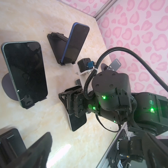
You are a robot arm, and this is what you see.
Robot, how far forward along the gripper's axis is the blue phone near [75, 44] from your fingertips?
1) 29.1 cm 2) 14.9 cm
1)

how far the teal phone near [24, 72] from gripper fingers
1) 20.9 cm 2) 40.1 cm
1)

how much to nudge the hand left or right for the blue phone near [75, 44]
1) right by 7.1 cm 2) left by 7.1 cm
2)

